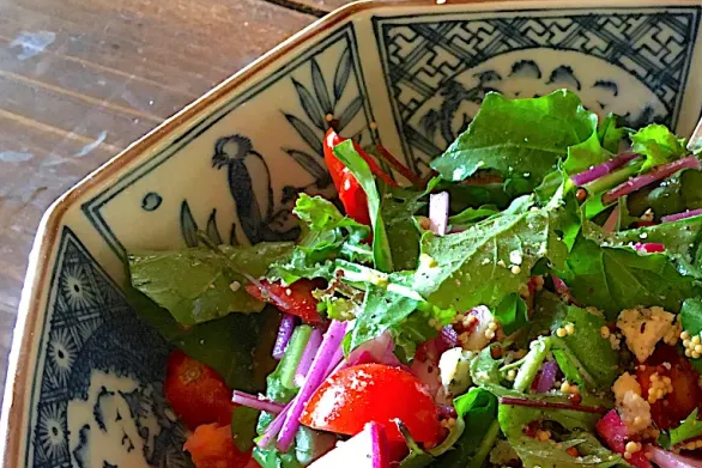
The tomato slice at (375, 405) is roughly three centimetres across.
